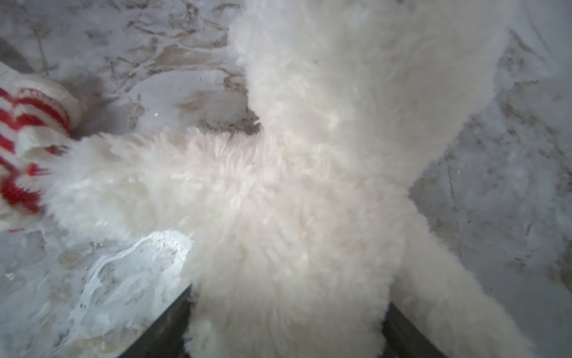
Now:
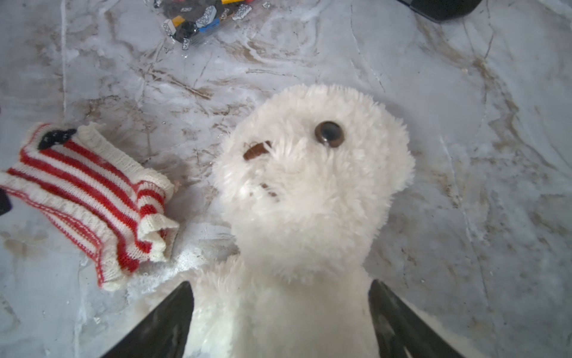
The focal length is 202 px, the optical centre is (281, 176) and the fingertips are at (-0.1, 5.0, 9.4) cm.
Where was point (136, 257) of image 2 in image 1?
[32, 189]
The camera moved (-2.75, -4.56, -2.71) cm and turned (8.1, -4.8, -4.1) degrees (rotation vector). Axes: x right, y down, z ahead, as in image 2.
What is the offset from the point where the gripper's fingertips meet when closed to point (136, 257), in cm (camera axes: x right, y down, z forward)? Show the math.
Same point in image 1: (32, 189)
Lens distortion: small
Corrected for the turn = (32, 189) rotated by (-8.1, 4.8, 4.1) degrees = (67, 200)
Shift in x = 67 - 136 = -69 px
Pixels from centre = 67 - 281 = -214 px
Depth = (focal length × move right - pixels from centre × move ahead) / shift = (202 × (-2.75) - (-214) × (-2.71)) / (-69) = (-555.5 - 579.94) / (-69) = -1135.44 / (-69) = 16.5 cm
Right of the camera ≈ -11.9 cm
Down from the camera ≈ 6.2 cm
From the fingertips = (right, down, depth) - fingertips = (-11.9, 6.2, 16.5) - (-0.1, 5.0, 9.4) = (-11.8, 1.2, 7.1) cm
Would closing now pinch that exact spot? no
